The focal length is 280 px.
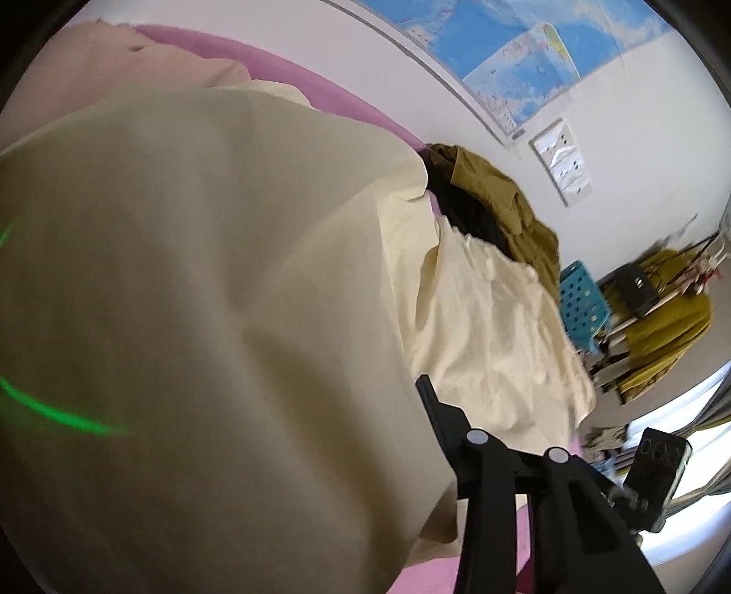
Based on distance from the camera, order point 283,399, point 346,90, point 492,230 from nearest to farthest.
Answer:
point 283,399 → point 346,90 → point 492,230

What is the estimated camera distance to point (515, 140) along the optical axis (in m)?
0.340

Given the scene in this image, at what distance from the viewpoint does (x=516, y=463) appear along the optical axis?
0.205ft

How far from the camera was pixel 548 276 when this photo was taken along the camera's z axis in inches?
15.82

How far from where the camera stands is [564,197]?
1.498ft

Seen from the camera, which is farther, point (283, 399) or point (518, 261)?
point (518, 261)

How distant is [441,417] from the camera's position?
0.077 meters

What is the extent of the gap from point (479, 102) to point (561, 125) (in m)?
0.174

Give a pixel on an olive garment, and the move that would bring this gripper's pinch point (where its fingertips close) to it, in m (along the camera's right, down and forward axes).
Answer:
(503, 201), offset (0.198, -0.192, 0.215)

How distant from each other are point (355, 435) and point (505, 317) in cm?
21.7

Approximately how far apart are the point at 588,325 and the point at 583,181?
490 millimetres

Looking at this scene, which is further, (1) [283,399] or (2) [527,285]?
(2) [527,285]

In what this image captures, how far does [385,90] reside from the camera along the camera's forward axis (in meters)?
0.263

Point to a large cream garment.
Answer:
[206, 274]

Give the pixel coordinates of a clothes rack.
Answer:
(669, 295)

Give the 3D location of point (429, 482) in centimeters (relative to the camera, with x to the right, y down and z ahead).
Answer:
(1.6, 4.1, 5.7)

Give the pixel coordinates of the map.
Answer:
(503, 55)

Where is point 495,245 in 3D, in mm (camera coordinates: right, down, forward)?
(184, -94, 358)

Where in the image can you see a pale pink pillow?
[114, 69]

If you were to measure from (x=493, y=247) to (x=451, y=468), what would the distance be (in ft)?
0.923

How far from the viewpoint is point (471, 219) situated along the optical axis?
34.7 centimetres

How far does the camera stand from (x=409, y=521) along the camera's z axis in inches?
2.03

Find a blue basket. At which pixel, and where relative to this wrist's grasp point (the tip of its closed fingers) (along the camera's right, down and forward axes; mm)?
[583, 302], offset (704, -65, 575)
